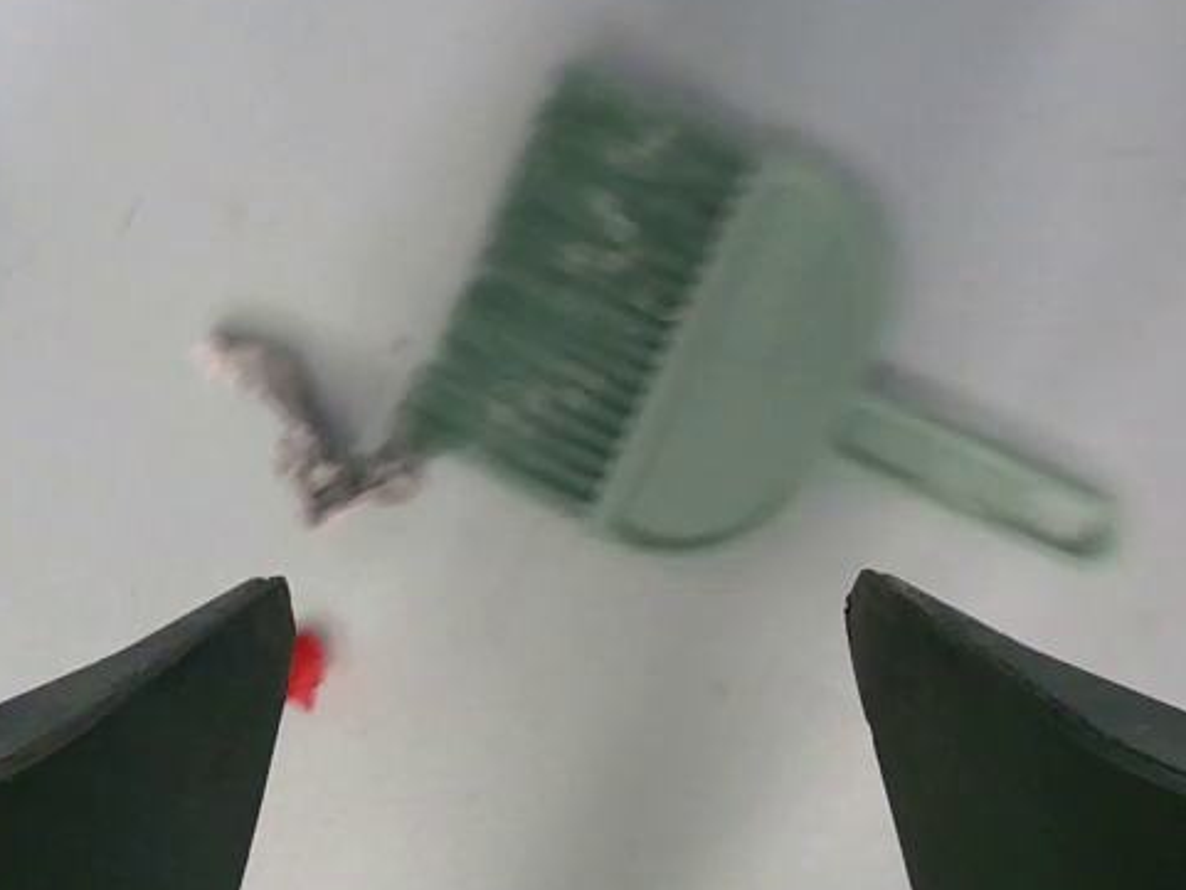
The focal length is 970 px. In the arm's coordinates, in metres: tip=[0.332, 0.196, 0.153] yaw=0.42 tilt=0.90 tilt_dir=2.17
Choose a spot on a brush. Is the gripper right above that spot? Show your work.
Brush: at (664, 358)
Where the gripper would land: (673, 536)
Offset right in the picture ~ -0.002 m
Offset up in the picture ~ 0.051 m
Picture right, in the arm's axes = (cos(yaw), sin(yaw)) = (cos(0.42), sin(0.42)) = (0.913, 0.408)
Picture up, in the arm's axes = (-sin(yaw), cos(yaw)) = (-0.408, 0.913)
Move = offset right * picture right + offset up * picture up = -0.002 * (0.913, 0.408) + 0.051 * (-0.408, 0.913) = (-0.023, 0.046) m
Target = tip + move = (0.332, 0.196) + (-0.023, 0.046) = (0.309, 0.242) m
Length of the move = sqrt((-0.023)**2 + 0.046**2) = 0.051 m
Lined up (within 0.02 m)? 0.051 >= 0.02, so no
